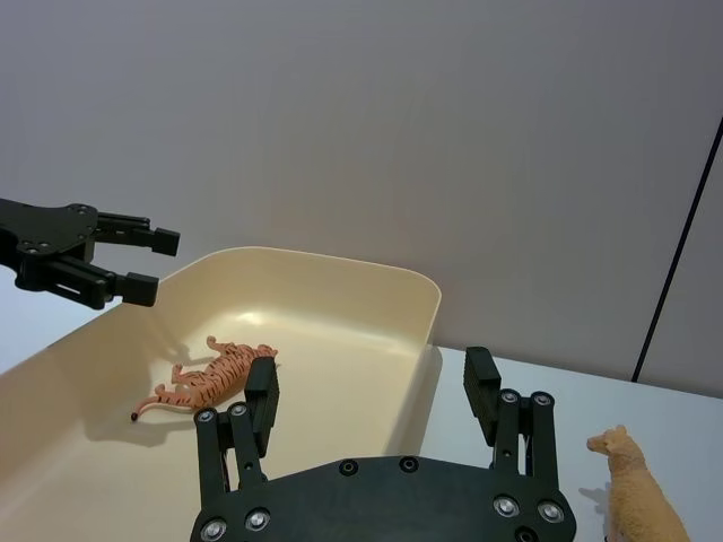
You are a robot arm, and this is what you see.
greater camera distance (the point at (x=623, y=281), the tan sheep at (x=639, y=497)) = the point at (x=623, y=281)
sensor-to-point at (x=123, y=426) distance = 34.3 cm
the point at (x=360, y=145) distance from lens = 39.8 cm
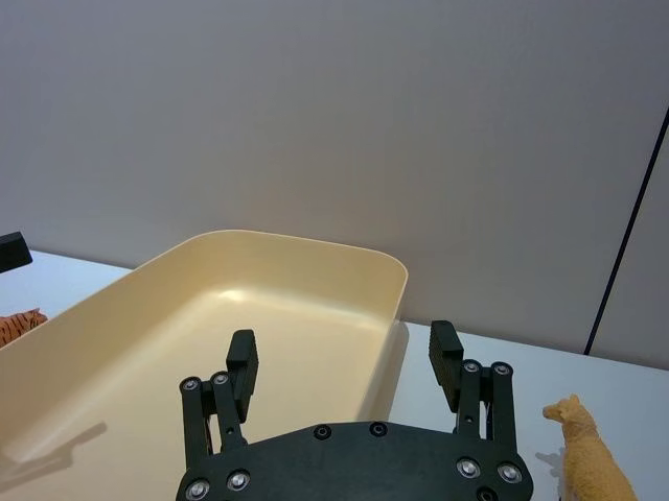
greater camera distance (the point at (x=469, y=329), the tan animal toy at (x=585, y=454)) = the point at (x=469, y=329)
sensor-to-point at (x=136, y=177) distance = 49.4 cm
the point at (x=455, y=307) distance from lens = 43.6 cm
